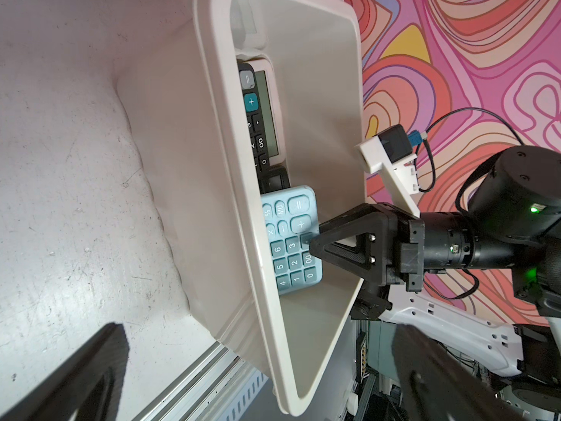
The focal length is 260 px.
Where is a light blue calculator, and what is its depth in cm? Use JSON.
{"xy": [288, 205], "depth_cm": 24.4}
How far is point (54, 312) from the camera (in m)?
0.186
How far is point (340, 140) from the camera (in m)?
0.318
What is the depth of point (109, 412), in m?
0.085
